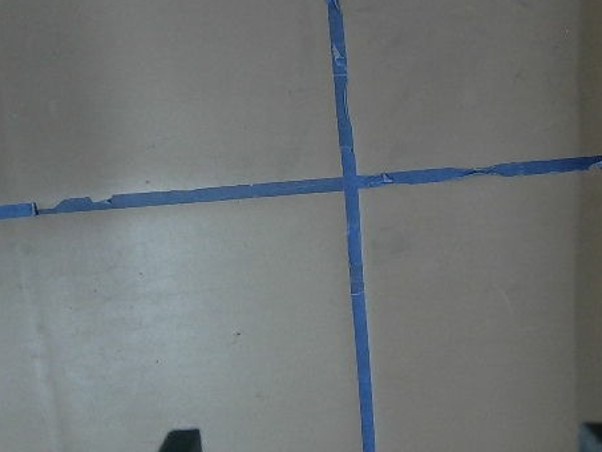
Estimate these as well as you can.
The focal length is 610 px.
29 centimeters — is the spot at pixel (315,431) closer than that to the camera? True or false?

False.

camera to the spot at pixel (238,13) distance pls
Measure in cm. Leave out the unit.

42.2

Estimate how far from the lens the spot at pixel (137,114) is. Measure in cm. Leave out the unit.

44.3

